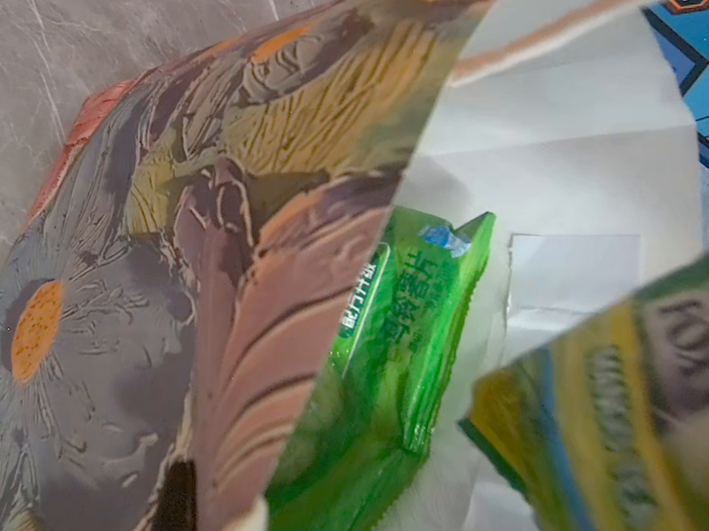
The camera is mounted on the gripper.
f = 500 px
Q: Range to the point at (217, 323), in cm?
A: 9.4 centimetres
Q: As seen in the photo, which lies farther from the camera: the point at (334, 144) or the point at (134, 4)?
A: the point at (134, 4)
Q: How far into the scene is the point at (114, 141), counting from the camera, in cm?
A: 15.7 centimetres
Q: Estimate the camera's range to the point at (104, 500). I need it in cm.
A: 10.1 centimetres
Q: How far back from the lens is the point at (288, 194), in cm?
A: 9.3 centimetres
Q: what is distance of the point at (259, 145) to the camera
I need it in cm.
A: 10.5 centimetres
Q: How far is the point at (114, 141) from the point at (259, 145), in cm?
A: 8.3 centimetres
